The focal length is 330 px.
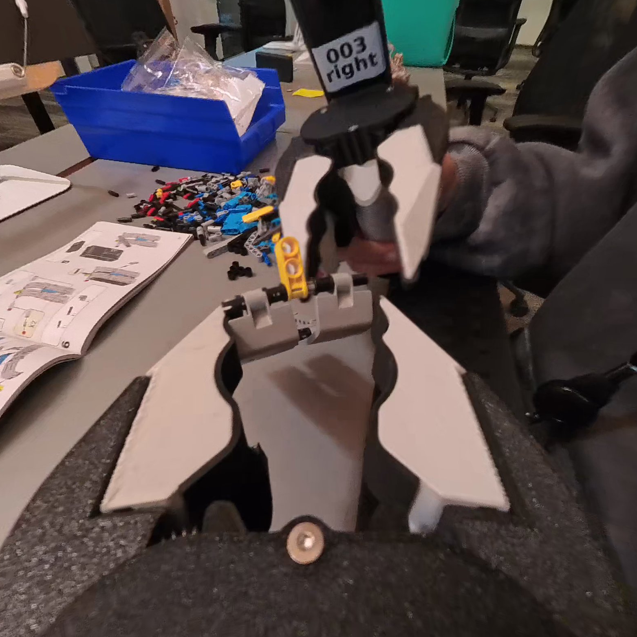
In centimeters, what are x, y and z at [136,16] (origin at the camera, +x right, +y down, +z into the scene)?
(-75.3, -124.2, 138.1)

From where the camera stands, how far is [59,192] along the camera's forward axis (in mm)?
454

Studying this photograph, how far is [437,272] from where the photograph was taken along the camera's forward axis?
0.32 metres

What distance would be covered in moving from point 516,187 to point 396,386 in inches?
10.67

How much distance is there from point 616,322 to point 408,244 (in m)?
0.17

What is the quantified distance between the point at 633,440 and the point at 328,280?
207 millimetres

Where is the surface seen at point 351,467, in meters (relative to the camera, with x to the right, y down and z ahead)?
(0.021, 0.096, 0.208)

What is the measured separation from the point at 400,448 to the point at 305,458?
0.513 ft

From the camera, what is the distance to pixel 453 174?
0.814 feet

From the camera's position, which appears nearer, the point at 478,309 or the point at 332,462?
the point at 332,462

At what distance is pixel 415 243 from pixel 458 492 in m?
0.10

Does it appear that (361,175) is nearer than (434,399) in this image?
No

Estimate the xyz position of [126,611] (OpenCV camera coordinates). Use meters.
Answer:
(-0.026, 0.039, 0.042)

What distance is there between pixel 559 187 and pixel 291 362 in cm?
27.0

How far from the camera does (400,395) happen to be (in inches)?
3.32

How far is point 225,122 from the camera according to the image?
450mm

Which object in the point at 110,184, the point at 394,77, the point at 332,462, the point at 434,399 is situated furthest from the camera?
the point at 394,77

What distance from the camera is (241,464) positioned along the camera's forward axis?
72mm

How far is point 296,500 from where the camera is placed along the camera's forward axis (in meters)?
0.19

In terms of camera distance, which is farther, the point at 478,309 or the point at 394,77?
the point at 394,77

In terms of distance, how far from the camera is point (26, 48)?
37.6 centimetres

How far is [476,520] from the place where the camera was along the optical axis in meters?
0.06

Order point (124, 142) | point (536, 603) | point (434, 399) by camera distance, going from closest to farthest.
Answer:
point (536, 603), point (434, 399), point (124, 142)
